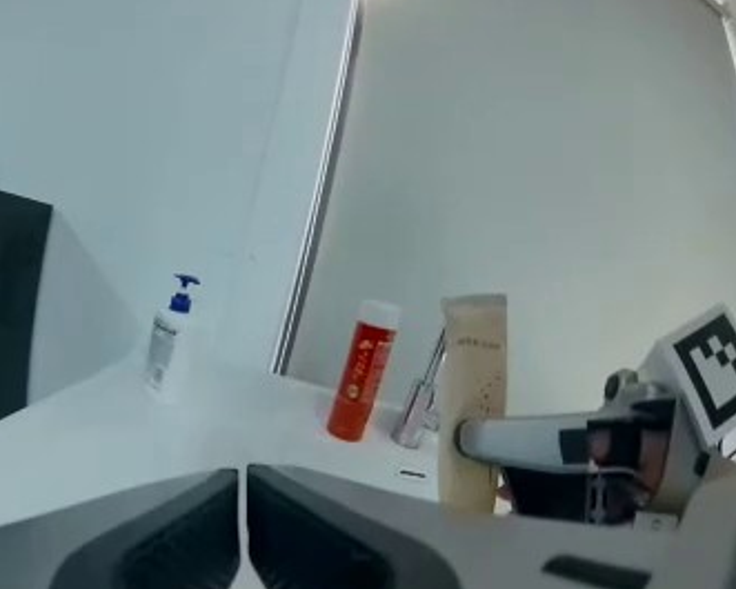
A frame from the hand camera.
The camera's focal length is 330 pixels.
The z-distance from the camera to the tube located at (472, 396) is 22.7 centimetres.
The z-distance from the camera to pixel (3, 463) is 15.4 centimetres.
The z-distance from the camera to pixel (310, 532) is 7.5 centimetres.
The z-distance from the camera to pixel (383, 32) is 76.4 centimetres.
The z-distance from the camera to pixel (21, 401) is 44.7 centimetres.
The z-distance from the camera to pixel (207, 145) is 53.0 centimetres.
